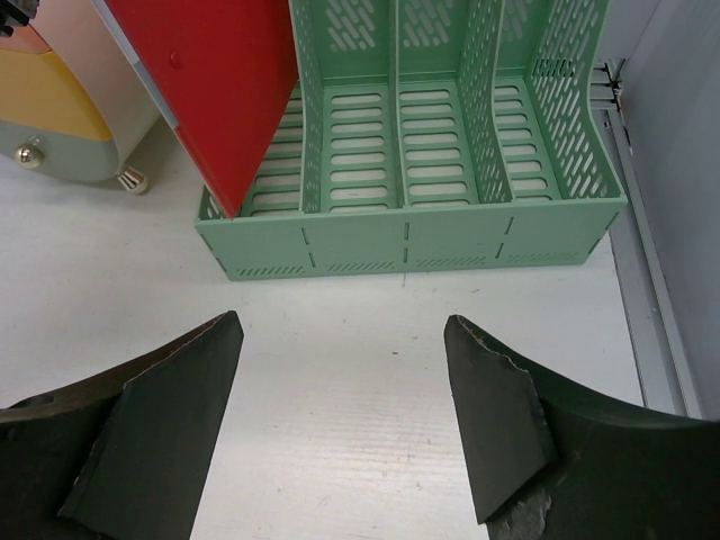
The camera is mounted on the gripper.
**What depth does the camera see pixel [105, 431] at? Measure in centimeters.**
7.2

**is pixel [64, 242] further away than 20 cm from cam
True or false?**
true

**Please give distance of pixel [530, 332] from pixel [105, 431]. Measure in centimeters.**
34.4

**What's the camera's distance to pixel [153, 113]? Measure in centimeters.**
43.5

